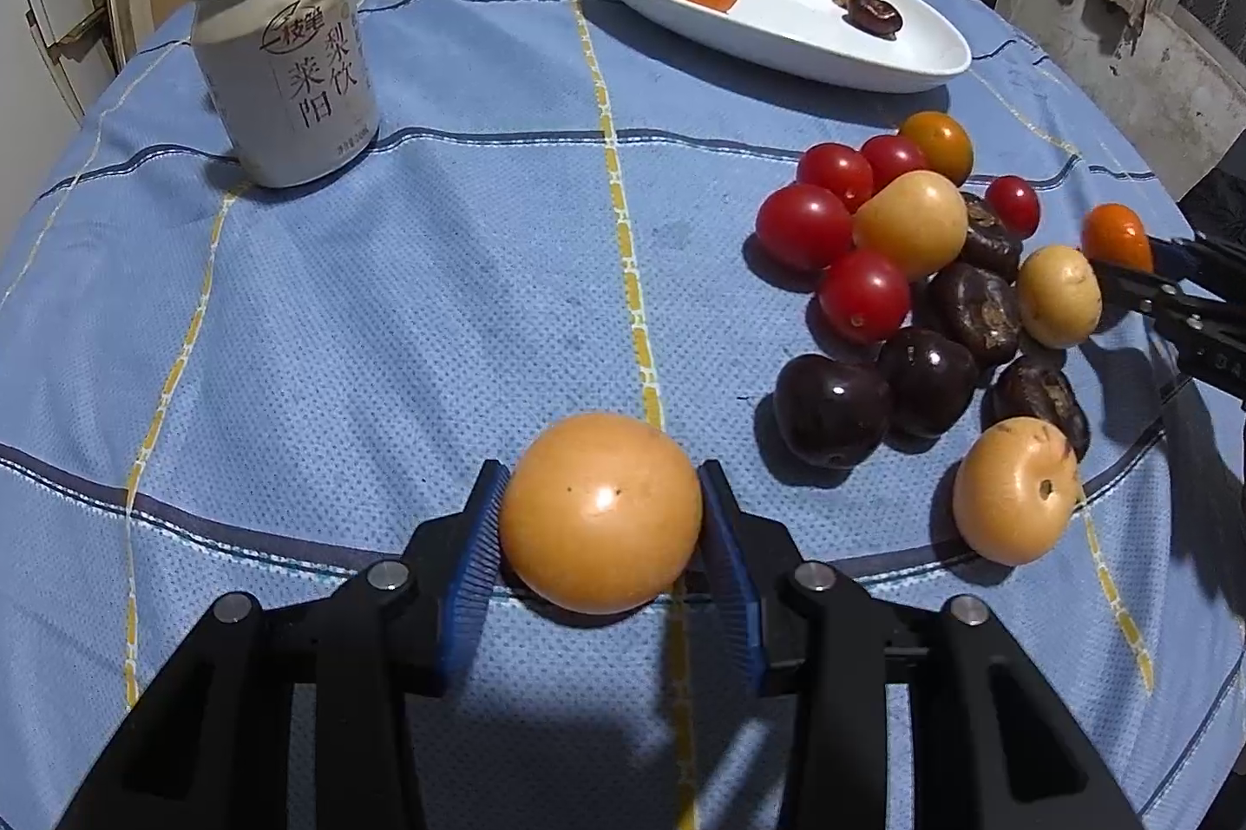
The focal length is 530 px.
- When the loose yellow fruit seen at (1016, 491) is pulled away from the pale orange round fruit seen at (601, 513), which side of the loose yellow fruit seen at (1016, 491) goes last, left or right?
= left
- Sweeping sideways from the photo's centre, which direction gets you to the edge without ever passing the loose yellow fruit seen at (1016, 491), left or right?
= left
